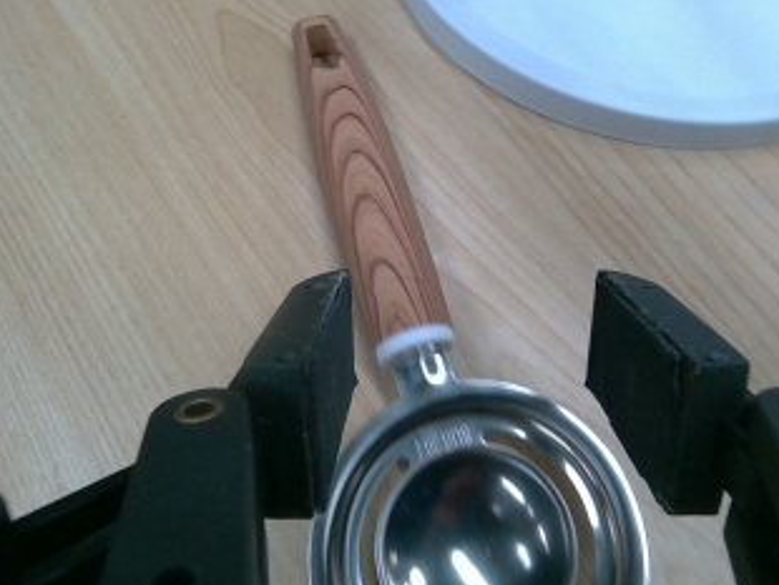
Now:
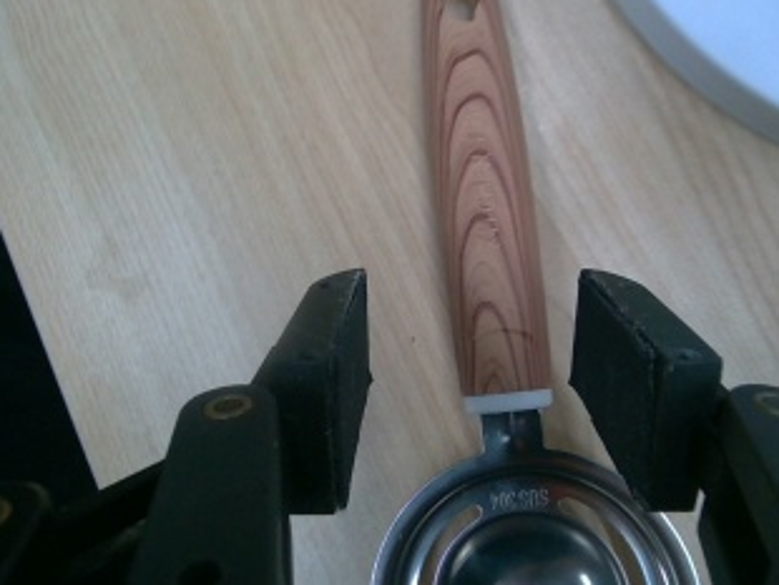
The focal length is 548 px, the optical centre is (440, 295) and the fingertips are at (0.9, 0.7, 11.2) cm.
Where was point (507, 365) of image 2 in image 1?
[406, 306]
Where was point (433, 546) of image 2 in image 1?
[368, 508]
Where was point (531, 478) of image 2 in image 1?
[451, 417]
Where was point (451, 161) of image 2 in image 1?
[334, 166]
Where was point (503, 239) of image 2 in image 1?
[387, 212]
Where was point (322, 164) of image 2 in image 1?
[225, 199]
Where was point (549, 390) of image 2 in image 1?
[448, 325]
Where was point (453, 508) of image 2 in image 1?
[380, 465]
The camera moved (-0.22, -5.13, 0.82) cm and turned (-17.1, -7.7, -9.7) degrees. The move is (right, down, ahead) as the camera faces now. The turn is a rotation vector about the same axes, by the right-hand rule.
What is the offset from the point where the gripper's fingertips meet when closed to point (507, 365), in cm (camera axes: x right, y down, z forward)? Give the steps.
Match in image 1: (406, 306)
Lens distortion: small
Corrected for the turn = (406, 306) rotated by (17.1, 7.7, 9.7) degrees = (493, 139)
Parallax in y = 139 − 365 = -226 px
Pixels from centre = 139 − 295 = -156 px
Depth = (focal length × move down − pixels from centre × move ahead) / parallax = (548 × (-5.13) − (-156) × 0.82) / (-226) = (-2811.24 − (-127.92)) / (-226) = -2683.32 / (-226) = 11.9 cm
Right of the camera = (x − centre x) × depth / focal length = (507 − 440) × 11.9 / 548 = 1.5 cm
Down from the camera = (y − centre y) × depth / focal length = (365 − 295) × 11.9 / 548 = 1.5 cm
Offset = (right, down, depth) − fingertips = (1.5, 1.5, 11.9) − (0.9, 0.7, 11.2) = (0.6, 0.8, 0.7) cm
If I closed now, would that point be between the fingertips? maybe
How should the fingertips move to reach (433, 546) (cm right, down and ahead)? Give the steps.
Match in image 1: (368, 508)
Lens distortion: small
Corrected for the turn = (368, 508) rotated by (17.1, 7.7, 9.7) degrees = (425, 326)
Parallax in y = 326 − 546 = -220 px
Pixels from centre = 326 − 295 = 31 px
Depth = (focal length × move down − pixels from centre × move ahead) / parallax = (548 × (-5.13) − 31 × 0.82) / (-220) = (-2811.24 − 25.42) / (-220) = -2836.66 / (-220) = 12.9 cm
Right of the camera = (x − centre x) × depth / focal length = (433 − 440) × 12.9 / 548 = -0.2 cm
Down from the camera = (y − centre y) × depth / focal length = (546 − 295) × 12.9 / 548 = 5.9 cm
Offset = (right, down, depth) − fingertips = (-0.2, 5.9, 12.9) − (0.9, 0.7, 11.2) = (-1.1, 5.2, 1.7) cm
If I closed now, would that point be between the fingertips? no
